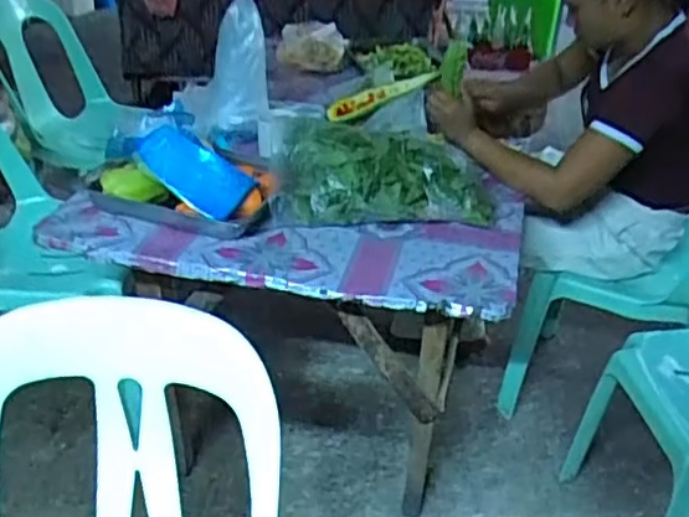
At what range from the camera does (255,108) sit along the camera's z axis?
5.142 ft

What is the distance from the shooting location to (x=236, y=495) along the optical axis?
5.151ft

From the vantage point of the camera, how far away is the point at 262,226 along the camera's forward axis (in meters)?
1.294

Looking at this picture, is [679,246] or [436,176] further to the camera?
[679,246]

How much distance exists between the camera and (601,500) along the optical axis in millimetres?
1621

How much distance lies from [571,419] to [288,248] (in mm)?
1013

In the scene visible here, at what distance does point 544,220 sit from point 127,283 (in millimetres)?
861

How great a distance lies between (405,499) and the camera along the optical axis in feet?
5.114

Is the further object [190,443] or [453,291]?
[190,443]

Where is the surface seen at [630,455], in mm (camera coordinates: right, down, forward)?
(689, 476, 1749)

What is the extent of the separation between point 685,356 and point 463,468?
21.85 inches

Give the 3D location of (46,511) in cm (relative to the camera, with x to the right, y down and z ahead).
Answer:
(-65.1, 55.5, 164.0)

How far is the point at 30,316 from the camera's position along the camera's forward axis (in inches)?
34.64

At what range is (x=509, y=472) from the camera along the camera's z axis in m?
1.686

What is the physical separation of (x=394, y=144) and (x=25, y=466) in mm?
1127

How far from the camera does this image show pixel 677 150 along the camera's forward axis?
1459 millimetres

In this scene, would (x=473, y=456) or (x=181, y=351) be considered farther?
(x=473, y=456)

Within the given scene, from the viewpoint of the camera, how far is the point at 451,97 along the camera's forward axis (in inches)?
59.43

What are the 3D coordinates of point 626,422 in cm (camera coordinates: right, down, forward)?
(69.3, 40.2, 178.3)

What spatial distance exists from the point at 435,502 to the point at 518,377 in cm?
38.8

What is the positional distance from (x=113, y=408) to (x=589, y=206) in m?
1.081

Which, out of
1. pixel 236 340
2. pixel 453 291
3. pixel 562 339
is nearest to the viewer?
pixel 236 340

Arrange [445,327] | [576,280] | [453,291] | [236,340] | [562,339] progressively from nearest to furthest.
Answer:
1. [236,340]
2. [453,291]
3. [445,327]
4. [576,280]
5. [562,339]
